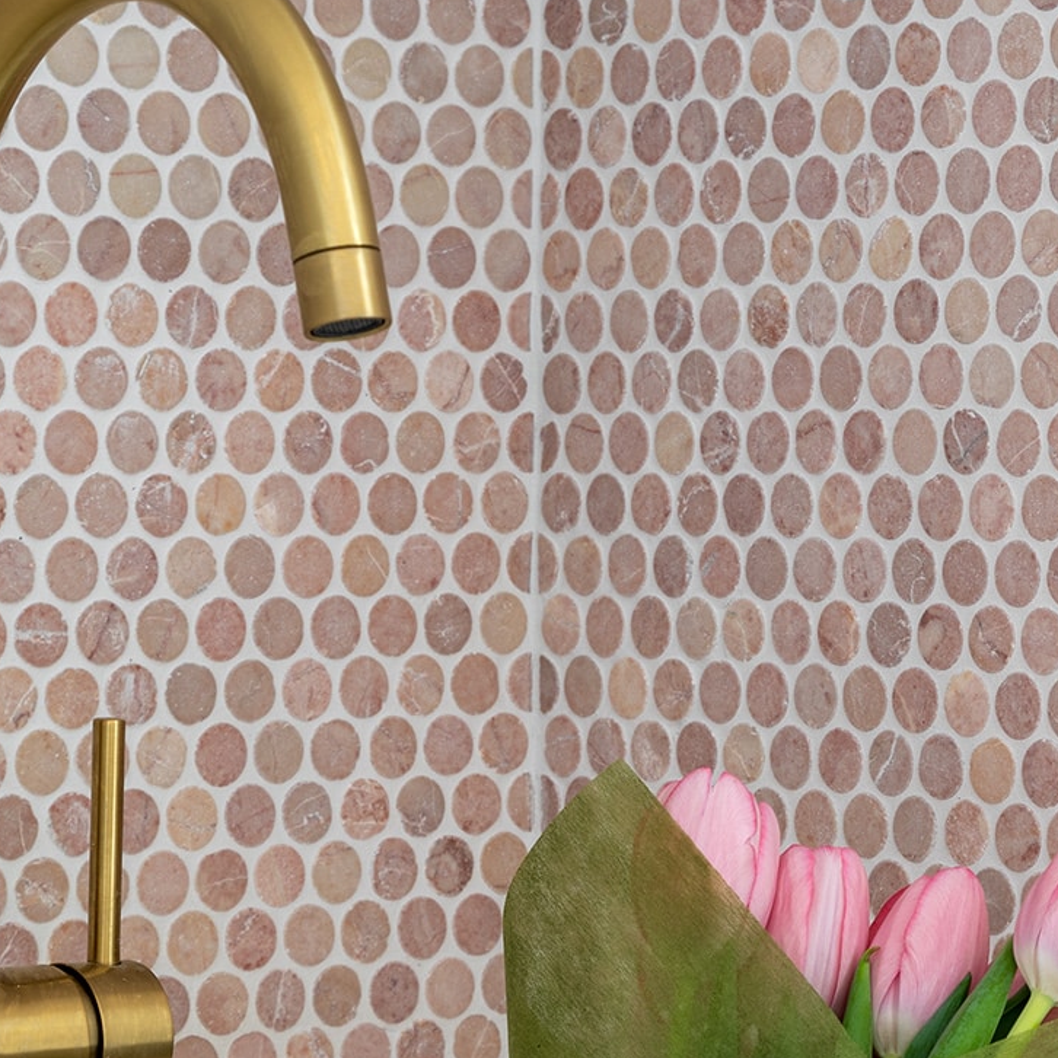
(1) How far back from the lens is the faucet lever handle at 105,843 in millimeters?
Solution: 1177 millimetres
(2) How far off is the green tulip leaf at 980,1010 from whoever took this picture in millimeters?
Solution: 1130 millimetres
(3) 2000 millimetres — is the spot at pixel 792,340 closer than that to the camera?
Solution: yes
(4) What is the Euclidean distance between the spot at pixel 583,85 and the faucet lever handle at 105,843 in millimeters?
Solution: 423 millimetres
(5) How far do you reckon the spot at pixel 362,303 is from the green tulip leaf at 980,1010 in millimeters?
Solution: 254 millimetres
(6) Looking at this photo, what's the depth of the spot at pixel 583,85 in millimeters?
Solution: 1476 millimetres
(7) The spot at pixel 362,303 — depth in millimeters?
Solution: 1077 millimetres
